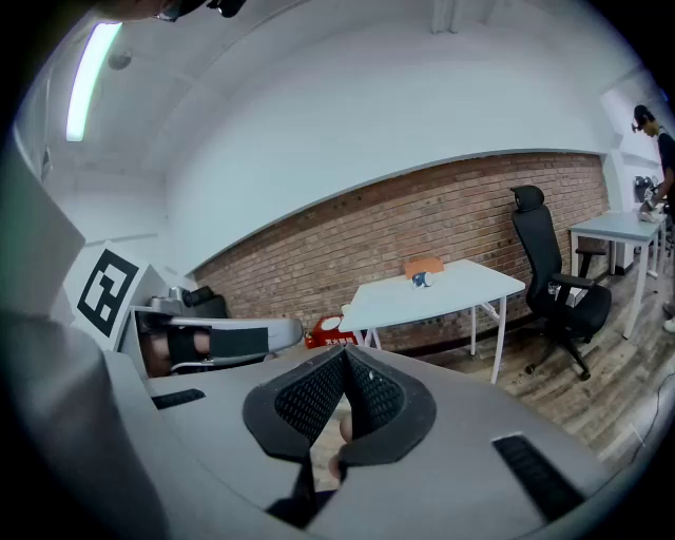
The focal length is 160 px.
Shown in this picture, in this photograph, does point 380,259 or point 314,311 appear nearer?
point 380,259

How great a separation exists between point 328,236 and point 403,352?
1177 mm

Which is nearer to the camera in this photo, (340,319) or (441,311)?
(441,311)

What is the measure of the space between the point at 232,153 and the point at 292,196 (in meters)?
0.828

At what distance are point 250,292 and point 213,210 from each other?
36.66 inches

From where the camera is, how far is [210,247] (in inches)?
55.49

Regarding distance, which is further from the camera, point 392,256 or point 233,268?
point 233,268

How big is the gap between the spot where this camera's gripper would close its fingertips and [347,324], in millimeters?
598

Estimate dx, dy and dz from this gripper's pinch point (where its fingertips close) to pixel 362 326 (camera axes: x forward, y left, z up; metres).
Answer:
(0.519, -0.085, -0.181)

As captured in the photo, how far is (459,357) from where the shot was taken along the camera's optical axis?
102.7cm

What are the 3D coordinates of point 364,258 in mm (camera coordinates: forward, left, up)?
(1170, -157, 74)

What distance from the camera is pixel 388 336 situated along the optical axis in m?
1.275

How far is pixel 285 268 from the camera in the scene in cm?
137.1

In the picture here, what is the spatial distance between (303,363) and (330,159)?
45.76 inches

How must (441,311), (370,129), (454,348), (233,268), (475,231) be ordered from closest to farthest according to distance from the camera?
(441,311)
(370,129)
(475,231)
(454,348)
(233,268)

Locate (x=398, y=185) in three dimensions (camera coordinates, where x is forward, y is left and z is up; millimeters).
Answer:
(1002, -381, 582)

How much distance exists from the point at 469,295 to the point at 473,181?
880 mm

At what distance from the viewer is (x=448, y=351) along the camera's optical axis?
3.698ft

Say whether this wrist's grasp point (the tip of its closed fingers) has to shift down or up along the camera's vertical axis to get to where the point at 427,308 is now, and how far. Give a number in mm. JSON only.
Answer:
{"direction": "down", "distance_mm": 104}

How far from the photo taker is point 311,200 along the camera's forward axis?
3.406 ft

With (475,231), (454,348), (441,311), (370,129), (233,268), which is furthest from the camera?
(233,268)

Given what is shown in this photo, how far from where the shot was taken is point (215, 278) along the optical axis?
67.04 inches

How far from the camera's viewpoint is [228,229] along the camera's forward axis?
1.286 m

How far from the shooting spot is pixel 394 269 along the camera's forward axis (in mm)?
1125

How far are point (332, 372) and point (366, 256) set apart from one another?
43.28 inches

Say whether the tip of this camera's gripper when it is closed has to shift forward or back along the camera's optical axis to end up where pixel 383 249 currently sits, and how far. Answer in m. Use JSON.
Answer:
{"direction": "forward", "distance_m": 1.013}

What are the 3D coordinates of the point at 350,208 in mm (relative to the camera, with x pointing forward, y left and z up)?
(1122, -55, 443)
